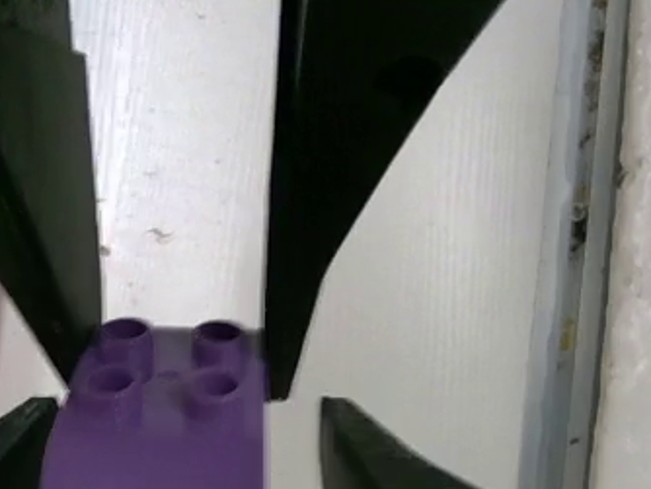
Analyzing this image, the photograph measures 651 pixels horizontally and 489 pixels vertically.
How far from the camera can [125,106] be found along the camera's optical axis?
0.368 meters

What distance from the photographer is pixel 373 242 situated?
373 mm

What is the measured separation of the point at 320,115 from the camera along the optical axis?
87mm

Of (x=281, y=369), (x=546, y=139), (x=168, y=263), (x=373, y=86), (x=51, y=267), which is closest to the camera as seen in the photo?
(x=373, y=86)

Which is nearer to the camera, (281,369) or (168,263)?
(281,369)

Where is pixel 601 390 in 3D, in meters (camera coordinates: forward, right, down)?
(0.373, 0.128, 0.069)

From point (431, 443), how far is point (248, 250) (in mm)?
125

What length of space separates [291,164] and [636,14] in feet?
1.193

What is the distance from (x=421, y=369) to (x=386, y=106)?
0.292 m

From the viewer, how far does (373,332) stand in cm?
36.5

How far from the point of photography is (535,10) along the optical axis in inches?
15.85

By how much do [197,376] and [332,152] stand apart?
0.044 m

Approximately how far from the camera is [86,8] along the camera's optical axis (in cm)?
37.4

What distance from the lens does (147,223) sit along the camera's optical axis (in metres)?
0.360

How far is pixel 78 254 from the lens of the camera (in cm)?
12.6

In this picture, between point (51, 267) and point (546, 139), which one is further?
point (546, 139)

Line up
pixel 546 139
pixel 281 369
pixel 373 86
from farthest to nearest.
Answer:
pixel 546 139 → pixel 281 369 → pixel 373 86

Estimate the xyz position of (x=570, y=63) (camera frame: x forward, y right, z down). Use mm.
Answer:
(401, 116, -86)

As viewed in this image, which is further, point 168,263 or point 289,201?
point 168,263

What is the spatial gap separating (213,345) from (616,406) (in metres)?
0.298

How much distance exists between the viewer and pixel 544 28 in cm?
40.2

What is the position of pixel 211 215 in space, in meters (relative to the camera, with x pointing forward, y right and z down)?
(0.365, -0.055, -0.014)

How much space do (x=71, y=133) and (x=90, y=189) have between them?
1.6 cm
